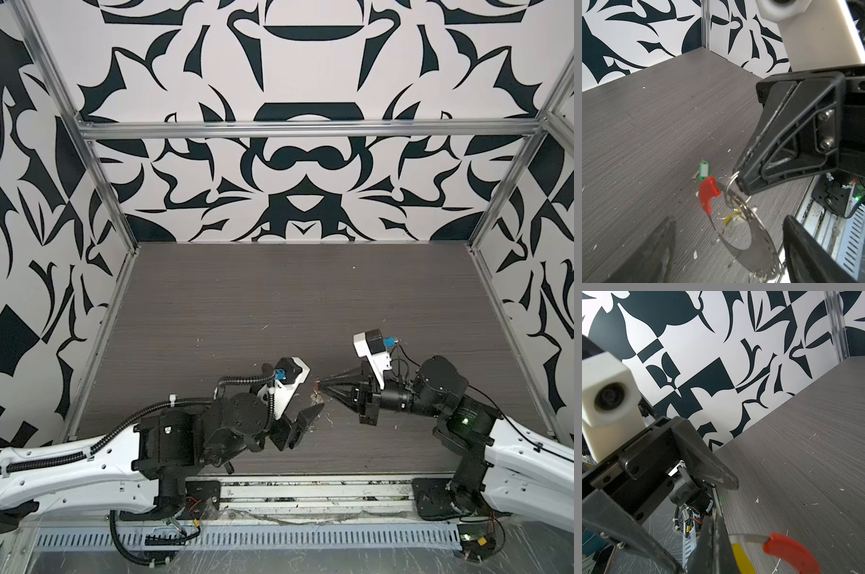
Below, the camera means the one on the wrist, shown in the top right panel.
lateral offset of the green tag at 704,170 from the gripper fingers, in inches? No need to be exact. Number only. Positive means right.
-2
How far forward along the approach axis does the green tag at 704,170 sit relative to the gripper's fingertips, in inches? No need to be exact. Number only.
10
